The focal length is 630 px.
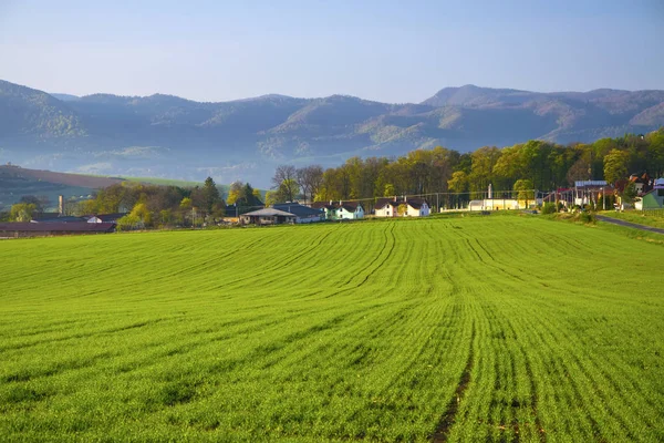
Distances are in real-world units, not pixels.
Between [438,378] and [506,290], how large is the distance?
1922 cm

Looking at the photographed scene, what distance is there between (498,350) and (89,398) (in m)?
9.59

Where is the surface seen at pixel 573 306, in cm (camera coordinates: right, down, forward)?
(902, 316, 2355)

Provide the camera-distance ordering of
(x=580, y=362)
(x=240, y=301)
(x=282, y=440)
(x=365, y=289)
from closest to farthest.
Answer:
(x=282, y=440) < (x=580, y=362) < (x=240, y=301) < (x=365, y=289)

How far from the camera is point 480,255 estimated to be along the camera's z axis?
5272cm

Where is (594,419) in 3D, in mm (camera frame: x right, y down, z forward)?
(4465, 3356, 10719)

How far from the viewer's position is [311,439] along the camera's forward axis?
960 centimetres

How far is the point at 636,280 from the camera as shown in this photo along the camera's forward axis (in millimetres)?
33375

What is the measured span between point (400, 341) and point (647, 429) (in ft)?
23.3

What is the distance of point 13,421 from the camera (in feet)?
32.2

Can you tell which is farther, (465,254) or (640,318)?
(465,254)

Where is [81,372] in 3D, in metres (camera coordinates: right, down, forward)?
(-5.02, 3.03, 12.65)

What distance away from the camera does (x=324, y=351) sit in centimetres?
1509

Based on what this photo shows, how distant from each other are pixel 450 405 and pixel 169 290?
27464mm

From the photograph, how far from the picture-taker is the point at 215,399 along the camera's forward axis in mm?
11219

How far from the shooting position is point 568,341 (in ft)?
54.7

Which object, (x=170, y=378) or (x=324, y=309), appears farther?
(x=324, y=309)

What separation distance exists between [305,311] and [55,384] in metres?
11.2

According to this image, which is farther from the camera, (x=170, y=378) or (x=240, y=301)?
(x=240, y=301)

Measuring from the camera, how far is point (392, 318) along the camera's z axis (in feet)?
67.7

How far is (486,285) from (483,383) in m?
22.4

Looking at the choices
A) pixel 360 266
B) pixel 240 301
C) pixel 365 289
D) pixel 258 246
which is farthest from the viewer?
pixel 258 246

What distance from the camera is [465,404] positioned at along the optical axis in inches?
448
